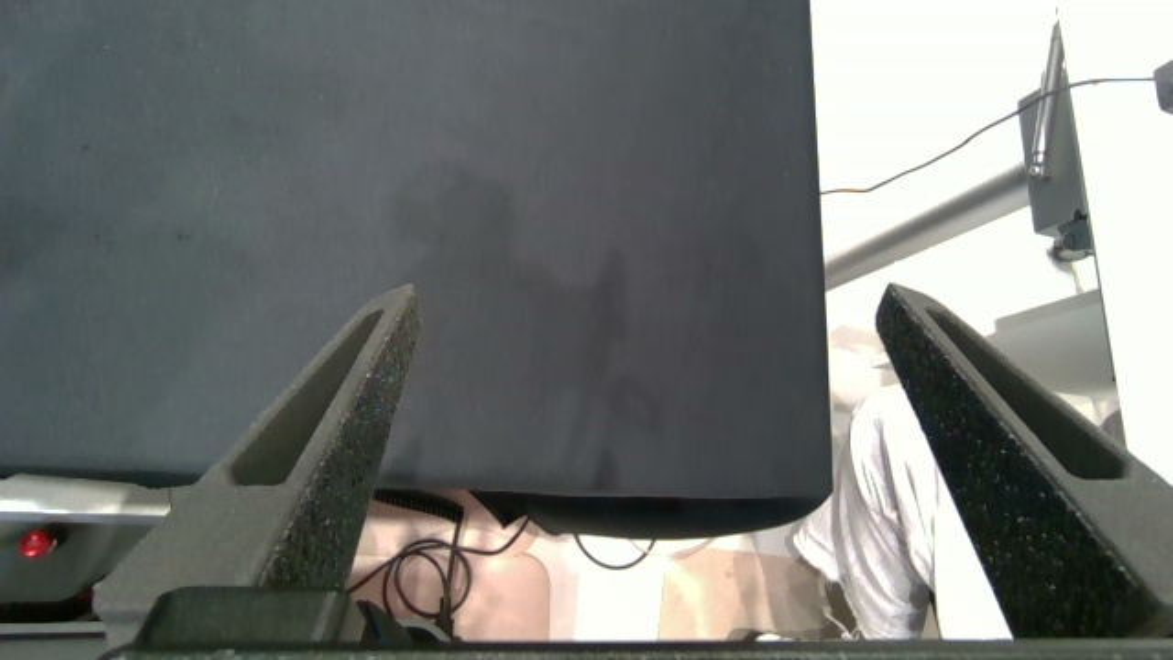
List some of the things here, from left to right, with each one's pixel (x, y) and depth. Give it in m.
- black cable: [391, 571], 0.959 m
- grey metal bracket: [1051, 156], 0.618 m

